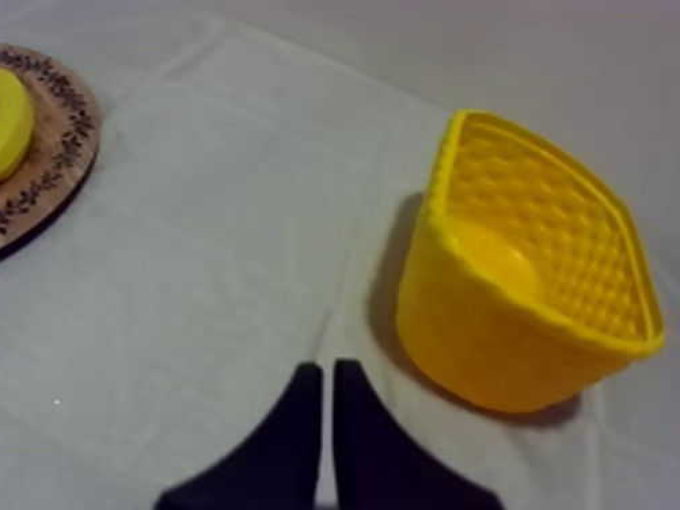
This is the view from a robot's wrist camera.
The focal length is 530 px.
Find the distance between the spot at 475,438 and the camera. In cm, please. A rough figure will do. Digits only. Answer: 32
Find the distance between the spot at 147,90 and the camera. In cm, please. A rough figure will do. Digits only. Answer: 45
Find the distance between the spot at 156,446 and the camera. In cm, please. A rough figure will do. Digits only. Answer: 25
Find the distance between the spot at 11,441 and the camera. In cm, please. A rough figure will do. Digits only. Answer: 22
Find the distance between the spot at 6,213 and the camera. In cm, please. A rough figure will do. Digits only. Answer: 30
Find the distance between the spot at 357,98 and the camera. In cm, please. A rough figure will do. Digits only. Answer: 57
